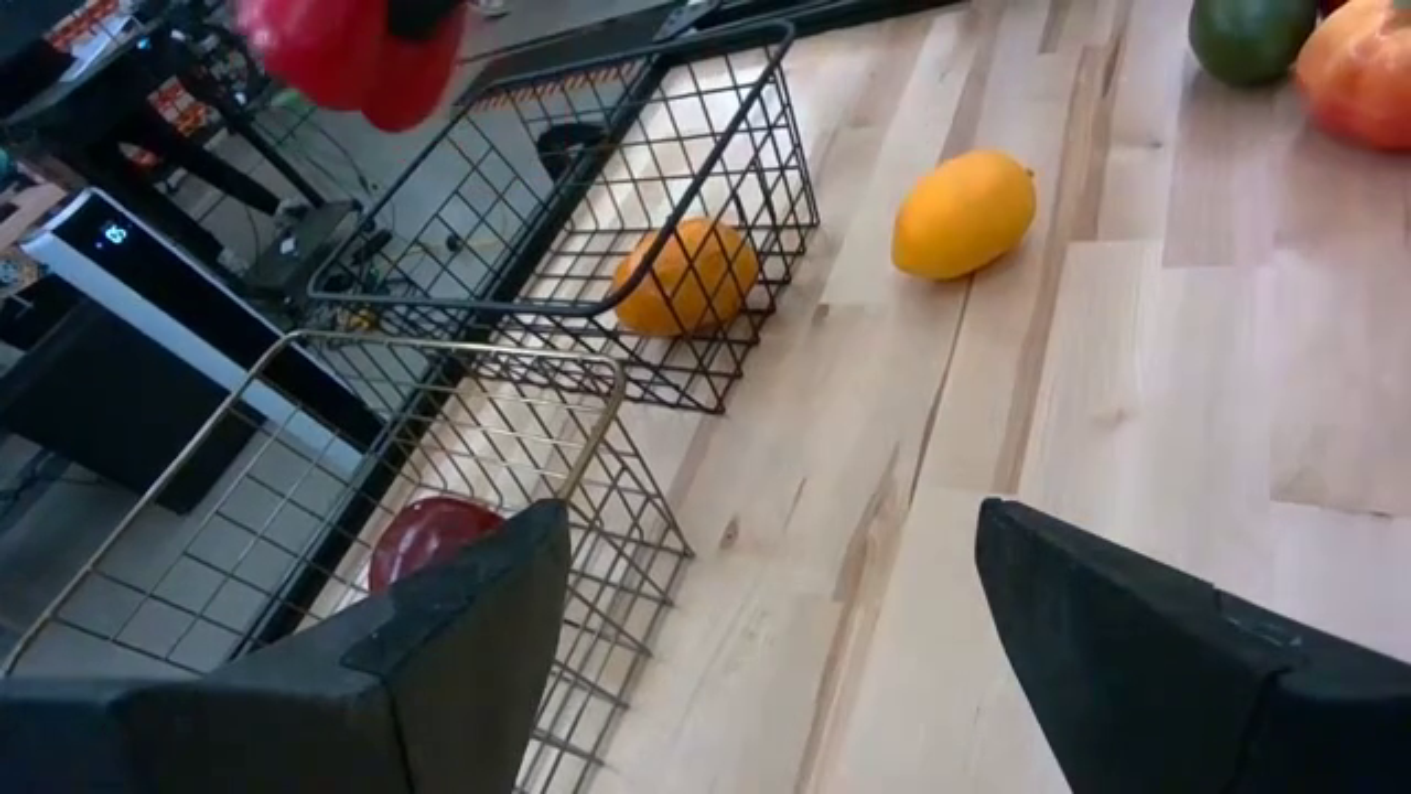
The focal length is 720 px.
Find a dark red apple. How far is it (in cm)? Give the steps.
Position in the image: (437, 526)
Edge pixels: (371, 561), (482, 505)
Size in the image = sqrt((482 - 371)^2 + (561 - 505)^2) = 124 px
Actual size ≈ 5.8 cm
Distance = focal length * actual size / size in the image = 720 * 5.8 / 124 = 33.7 cm
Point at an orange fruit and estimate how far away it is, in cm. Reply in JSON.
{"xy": [713, 285], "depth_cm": 41.6}
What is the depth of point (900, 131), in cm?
49.8
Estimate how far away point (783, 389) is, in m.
0.401
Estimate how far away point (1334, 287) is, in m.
0.302
